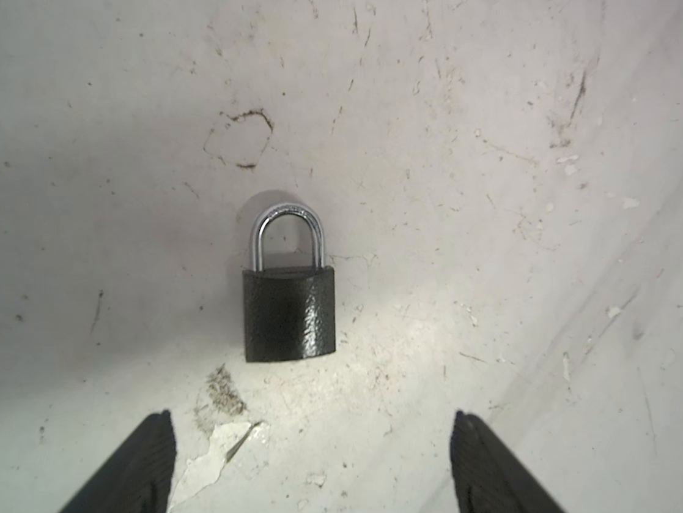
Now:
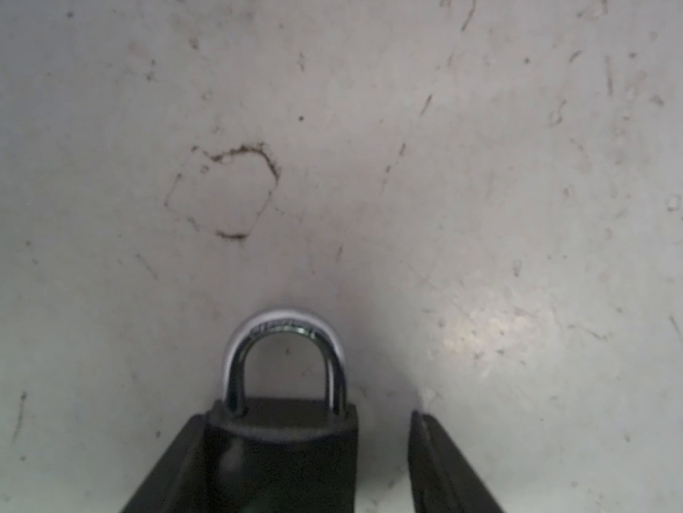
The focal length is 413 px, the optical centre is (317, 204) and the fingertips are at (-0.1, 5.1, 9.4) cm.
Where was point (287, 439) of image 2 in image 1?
[295, 277]
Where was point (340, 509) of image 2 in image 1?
[328, 324]
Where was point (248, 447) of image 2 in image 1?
[271, 285]
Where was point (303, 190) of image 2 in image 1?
[288, 135]
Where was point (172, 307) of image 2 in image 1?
[209, 216]
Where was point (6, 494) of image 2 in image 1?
[83, 377]
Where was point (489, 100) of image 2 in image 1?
[382, 81]
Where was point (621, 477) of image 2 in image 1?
[478, 293]
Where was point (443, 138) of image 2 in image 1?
[361, 102]
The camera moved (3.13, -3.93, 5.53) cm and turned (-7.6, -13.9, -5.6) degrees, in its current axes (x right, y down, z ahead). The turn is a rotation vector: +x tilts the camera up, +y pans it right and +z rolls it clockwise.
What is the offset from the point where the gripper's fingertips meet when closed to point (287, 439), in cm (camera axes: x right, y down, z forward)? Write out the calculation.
In image 1: (295, 277)
Lens distortion: small
Without the rotation = (295, 277) rotated by (7.6, 13.9, 5.6) degrees = (391, 224)
Disparity in y = 224 - 439 = -215 px
Pixels from centre = 224 - 204 = 20 px
Depth = (focal length * move down - pixels from centre * move ahead) / disparity = (413 * (-3.93) - 20 * 5.53) / (-215) = (-1623.09 - 110.6) / (-215) = -1733.69 / (-215) = 8.1 cm
Right of the camera ~ -0.6 cm
Down from the camera ~ 4.3 cm
From the fingertips = (right, down, depth) - fingertips = (-0.6, 4.3, 8.1) - (-0.1, 5.1, 9.4) = (-0.5, -0.8, -1.3) cm
Between the fingers? maybe
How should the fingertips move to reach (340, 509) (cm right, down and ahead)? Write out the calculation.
In image 1: (328, 324)
Lens distortion: small
Without the rotation = (328, 324) rotated by (7.6, 13.9, 5.6) degrees = (420, 275)
Disparity in y = 275 - 509 = -234 px
Pixels from centre = 275 - 204 = 71 px
Depth = (focal length * move down - pixels from centre * move ahead) / disparity = (413 * (-3.93) - 71 * 5.53) / (-234) = (-1623.09 - 392.63) / (-234) = -2015.72 / (-234) = 8.6 cm
Right of the camera ~ 0.5 cm
Down from the camera ~ 5.9 cm
From the fingertips = (right, down, depth) - fingertips = (0.5, 5.9, 8.6) - (-0.1, 5.1, 9.4) = (0.6, 0.8, -0.8) cm
Between the fingers? yes
